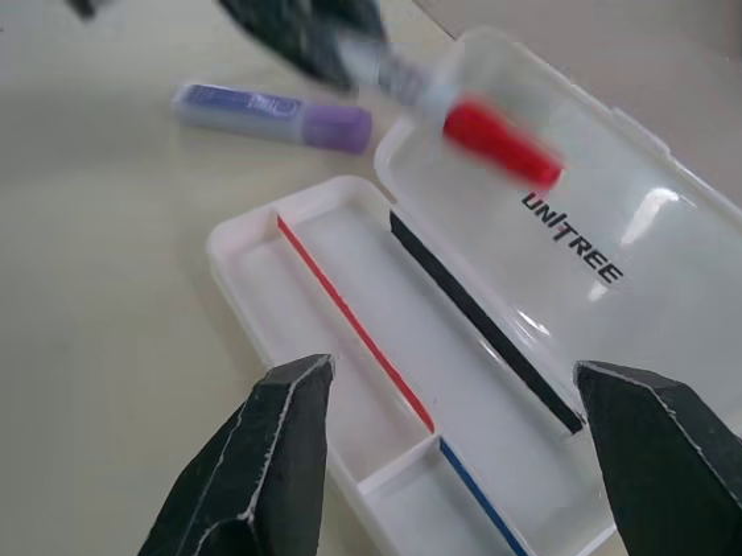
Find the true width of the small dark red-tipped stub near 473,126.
0.011 m
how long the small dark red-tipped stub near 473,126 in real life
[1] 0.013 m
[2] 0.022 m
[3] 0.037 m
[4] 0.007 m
[3] 0.037 m
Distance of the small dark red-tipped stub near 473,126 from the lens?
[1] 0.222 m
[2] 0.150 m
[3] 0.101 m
[2] 0.150 m
